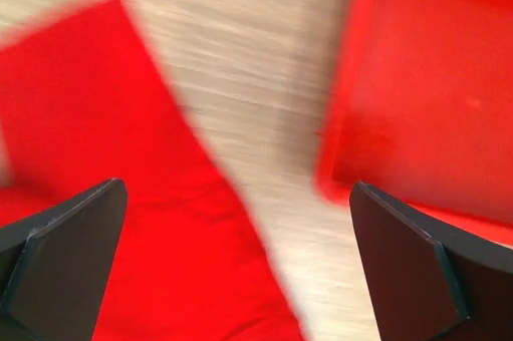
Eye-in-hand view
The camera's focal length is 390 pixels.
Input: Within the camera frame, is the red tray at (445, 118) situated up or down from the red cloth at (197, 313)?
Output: up
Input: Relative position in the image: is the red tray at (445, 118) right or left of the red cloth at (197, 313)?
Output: right
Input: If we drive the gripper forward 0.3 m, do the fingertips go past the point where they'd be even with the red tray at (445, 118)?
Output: yes
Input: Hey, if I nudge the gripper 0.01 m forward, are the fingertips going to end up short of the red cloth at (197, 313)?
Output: yes
